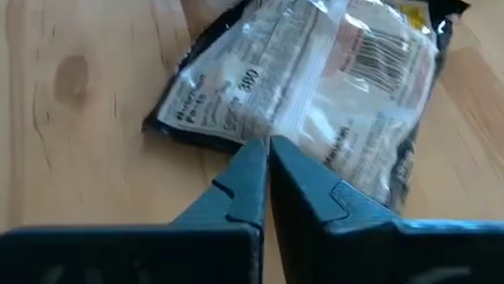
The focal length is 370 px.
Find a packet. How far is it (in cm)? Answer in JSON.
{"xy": [310, 68], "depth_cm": 16.6}
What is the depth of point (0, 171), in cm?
16.2
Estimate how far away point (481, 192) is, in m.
0.176
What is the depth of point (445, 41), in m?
0.201
